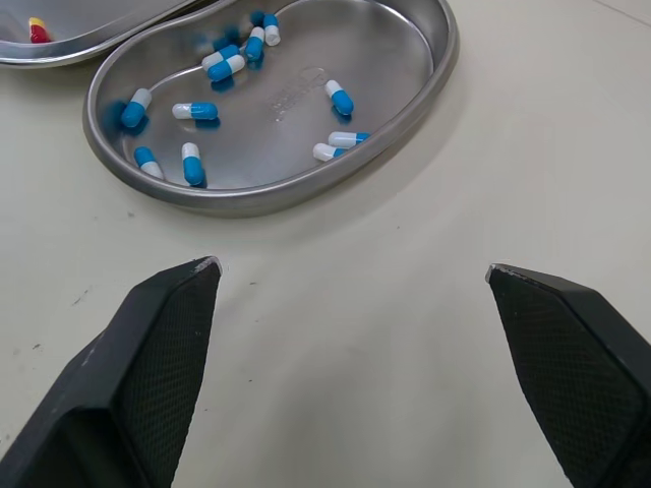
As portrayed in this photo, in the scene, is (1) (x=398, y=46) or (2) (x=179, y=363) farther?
(1) (x=398, y=46)

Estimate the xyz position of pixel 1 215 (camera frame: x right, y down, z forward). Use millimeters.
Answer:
(-135, -14, 163)

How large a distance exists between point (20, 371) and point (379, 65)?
203 millimetres

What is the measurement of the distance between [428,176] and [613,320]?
0.12 meters

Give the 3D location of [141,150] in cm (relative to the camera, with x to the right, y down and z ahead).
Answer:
(-7.8, -4.1, 16.6)

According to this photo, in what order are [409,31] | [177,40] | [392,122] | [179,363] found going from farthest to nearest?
[409,31] → [177,40] → [392,122] → [179,363]

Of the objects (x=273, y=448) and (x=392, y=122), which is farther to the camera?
(x=392, y=122)

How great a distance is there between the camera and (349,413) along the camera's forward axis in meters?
0.13

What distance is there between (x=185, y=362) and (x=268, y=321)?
6.6 centimetres

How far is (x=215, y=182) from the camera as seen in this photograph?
6.54 inches

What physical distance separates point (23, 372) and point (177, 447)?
0.10m

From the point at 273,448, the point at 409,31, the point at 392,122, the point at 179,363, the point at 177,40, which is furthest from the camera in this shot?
the point at 409,31

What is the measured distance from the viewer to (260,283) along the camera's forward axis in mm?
150

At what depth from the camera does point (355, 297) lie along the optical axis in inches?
5.84

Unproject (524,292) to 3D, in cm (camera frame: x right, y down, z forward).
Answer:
(4.3, 1.0, 8.6)

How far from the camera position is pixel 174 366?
7.1 centimetres

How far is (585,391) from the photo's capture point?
0.218 feet

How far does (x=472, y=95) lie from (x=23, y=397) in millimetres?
227

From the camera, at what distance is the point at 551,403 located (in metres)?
0.08

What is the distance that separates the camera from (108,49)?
0.17 metres

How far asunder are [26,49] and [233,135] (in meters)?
0.09

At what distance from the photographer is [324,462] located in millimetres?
120

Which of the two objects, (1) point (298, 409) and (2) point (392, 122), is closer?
(1) point (298, 409)
